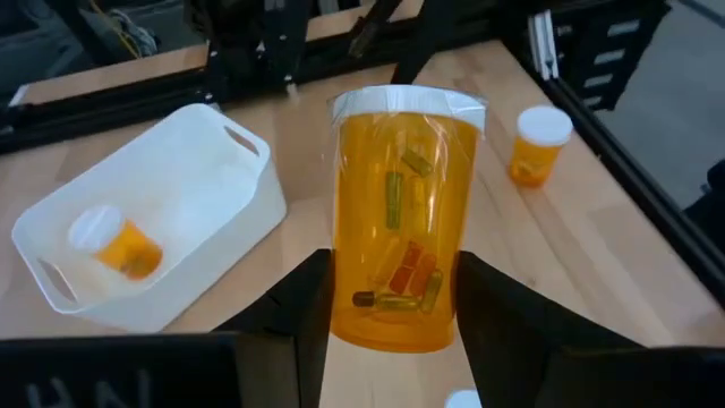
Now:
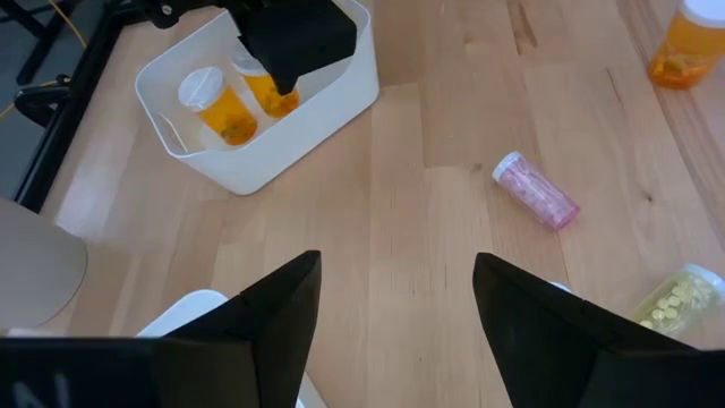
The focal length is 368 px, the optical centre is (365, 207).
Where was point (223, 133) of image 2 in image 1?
[123, 268]
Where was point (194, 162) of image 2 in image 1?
[89, 314]
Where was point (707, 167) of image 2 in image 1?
[567, 251]
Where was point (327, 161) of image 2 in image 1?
[241, 284]
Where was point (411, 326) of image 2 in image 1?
out of view
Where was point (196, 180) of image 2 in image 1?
[90, 324]
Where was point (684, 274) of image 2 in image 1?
hidden
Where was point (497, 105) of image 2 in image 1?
hidden
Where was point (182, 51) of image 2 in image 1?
[74, 190]
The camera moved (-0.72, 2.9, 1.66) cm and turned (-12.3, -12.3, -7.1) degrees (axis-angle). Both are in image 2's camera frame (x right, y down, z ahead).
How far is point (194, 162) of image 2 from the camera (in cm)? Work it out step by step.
Same point in image 1: (89, 314)
Lens distortion: small
Corrected for the turn = (89, 314) rotated by (12.3, 12.3, 7.1) degrees = (197, 199)
Disparity in y = 199 - 162 = 37 px
Pixels from centre = 199 - 207 = -8 px
Depth = (focal length * move down - pixels from centre * move ahead) / disparity = (368 * 2.9 - (-8) * 1.66) / 37 = (1067.2 - (-13.28)) / 37 = 1080.48 / 37 = 29.2 cm
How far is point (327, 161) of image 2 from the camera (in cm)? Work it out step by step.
Same point in image 1: (241, 284)
Lens distortion: small
Corrected for the turn = (241, 284) rotated by (12.3, 12.3, 7.1) degrees = (322, 192)
Disparity in y = 192 - 161 = 31 px
Pixels from centre = 192 - 207 = -15 px
Depth = (focal length * move down - pixels from centre * move ahead) / disparity = (368 * 2.9 - (-15) * 1.66) / 31 = (1067.2 - (-24.9)) / 31 = 1092.1 / 31 = 35.2 cm
